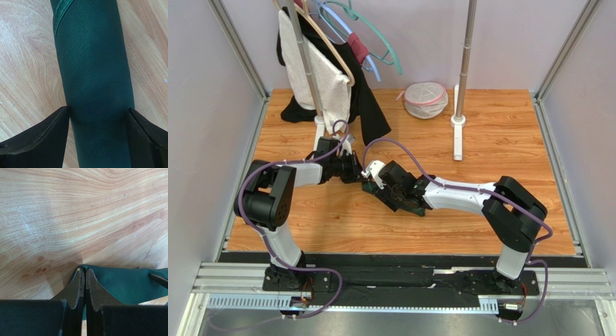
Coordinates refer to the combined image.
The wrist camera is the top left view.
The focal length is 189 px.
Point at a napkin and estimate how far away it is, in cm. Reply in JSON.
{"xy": [92, 64], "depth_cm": 13.7}
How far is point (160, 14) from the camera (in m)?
0.17
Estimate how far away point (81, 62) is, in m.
0.14
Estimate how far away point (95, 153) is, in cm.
14.8
